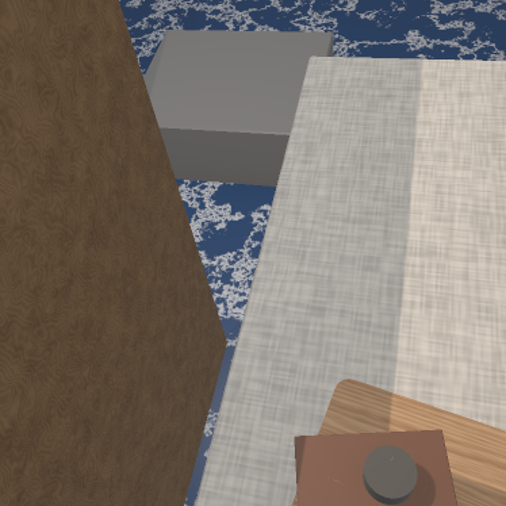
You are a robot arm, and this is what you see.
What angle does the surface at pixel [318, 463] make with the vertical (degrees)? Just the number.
90
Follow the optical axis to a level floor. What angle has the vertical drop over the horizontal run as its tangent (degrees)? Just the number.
53
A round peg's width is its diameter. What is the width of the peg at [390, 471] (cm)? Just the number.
3
